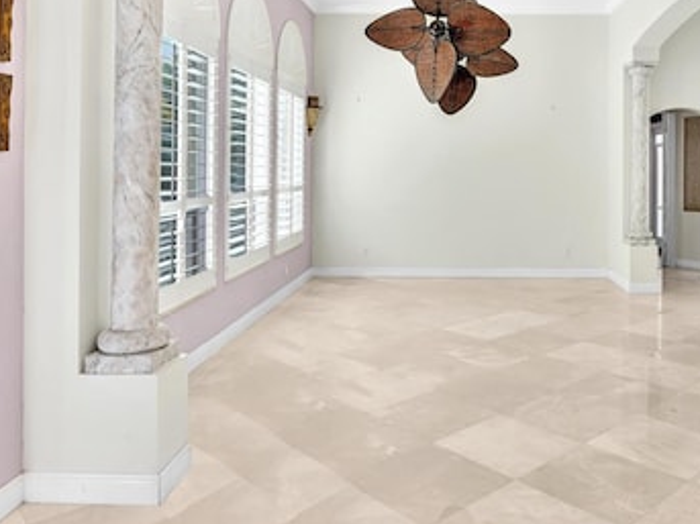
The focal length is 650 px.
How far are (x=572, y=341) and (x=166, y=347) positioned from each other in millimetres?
3551

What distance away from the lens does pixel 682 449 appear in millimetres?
3286

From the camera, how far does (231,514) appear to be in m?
2.98

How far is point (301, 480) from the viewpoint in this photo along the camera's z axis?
10.7ft

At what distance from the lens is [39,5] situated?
2996mm

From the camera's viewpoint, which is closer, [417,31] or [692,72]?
[417,31]

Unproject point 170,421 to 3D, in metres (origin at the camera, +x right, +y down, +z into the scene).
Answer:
(-0.80, 0.71, 3.23)

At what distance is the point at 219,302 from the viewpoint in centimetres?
559

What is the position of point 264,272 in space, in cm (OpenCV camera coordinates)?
(-84, 8, 687)

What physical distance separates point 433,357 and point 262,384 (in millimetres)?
1335

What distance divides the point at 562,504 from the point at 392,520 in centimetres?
74

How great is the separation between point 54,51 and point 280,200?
4464mm

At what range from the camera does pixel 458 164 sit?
859cm

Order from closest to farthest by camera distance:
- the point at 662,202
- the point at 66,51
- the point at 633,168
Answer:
1. the point at 66,51
2. the point at 633,168
3. the point at 662,202

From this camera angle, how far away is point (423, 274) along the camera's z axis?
8.82 meters

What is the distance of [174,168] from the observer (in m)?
4.78

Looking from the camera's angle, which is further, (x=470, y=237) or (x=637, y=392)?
(x=470, y=237)

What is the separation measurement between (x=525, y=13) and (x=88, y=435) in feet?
23.8

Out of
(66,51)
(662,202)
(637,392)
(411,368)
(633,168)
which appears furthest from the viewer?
(662,202)

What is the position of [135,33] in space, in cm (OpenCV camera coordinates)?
(-95, -104, 302)

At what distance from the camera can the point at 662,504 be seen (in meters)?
2.78

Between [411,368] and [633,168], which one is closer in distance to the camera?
[411,368]

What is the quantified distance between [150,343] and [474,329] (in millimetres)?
3507
